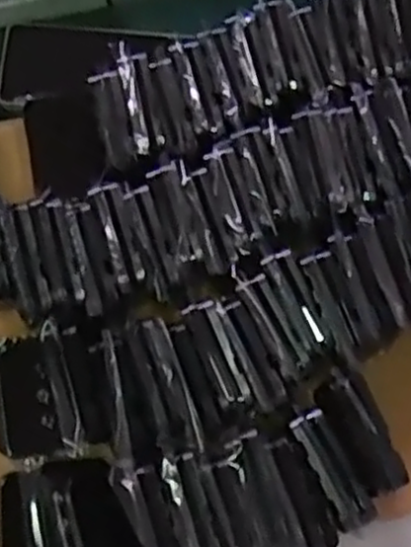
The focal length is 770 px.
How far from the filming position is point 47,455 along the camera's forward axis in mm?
531

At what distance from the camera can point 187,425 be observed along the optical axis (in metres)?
0.50

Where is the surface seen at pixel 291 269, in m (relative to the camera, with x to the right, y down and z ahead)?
(0.060, -0.003, 0.533)

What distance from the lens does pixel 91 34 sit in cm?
64.2

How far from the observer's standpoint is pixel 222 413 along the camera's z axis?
50.4 cm

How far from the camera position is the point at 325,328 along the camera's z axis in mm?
520

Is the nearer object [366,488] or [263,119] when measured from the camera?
[366,488]

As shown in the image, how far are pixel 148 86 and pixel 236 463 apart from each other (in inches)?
10.98

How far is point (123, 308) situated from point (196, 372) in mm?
67

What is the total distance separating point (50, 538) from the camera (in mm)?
493

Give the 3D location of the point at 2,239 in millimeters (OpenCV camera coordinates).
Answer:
(-139, -23, 529)

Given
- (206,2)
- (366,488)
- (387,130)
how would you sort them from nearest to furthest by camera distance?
(366,488) < (387,130) < (206,2)

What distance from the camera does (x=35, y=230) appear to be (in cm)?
53.6

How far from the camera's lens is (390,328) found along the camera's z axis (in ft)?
1.70

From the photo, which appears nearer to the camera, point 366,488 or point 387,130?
point 366,488

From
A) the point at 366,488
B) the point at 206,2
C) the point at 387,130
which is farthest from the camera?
the point at 206,2

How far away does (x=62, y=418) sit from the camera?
0.50 m

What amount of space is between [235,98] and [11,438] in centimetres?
29.3

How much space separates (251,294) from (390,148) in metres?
0.15

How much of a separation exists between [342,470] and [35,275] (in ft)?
0.80

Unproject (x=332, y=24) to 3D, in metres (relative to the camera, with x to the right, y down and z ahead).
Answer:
(0.096, -0.188, 0.584)

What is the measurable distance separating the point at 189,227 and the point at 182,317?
65 millimetres

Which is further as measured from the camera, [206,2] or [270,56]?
[206,2]
